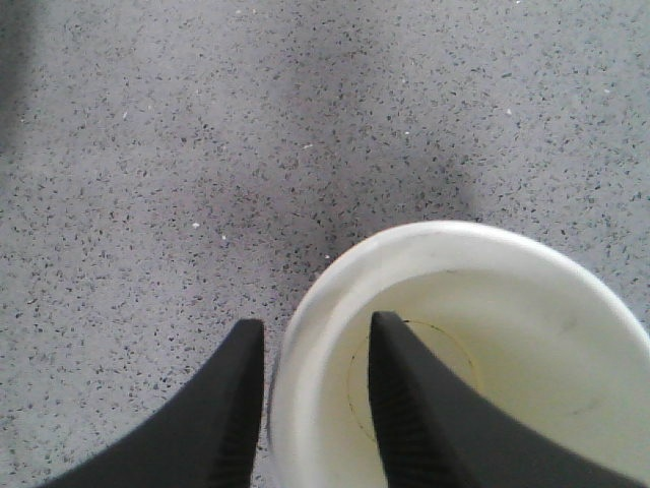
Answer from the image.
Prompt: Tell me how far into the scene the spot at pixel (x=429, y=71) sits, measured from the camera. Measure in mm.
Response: about 280 mm

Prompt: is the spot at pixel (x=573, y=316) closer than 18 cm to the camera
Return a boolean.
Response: true

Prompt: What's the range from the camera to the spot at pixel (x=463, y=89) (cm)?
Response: about 27.5 cm

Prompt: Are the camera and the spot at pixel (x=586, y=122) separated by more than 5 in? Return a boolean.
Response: true

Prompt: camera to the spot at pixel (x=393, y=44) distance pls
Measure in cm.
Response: about 28.7 cm

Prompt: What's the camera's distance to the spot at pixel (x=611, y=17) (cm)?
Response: about 27.9 cm

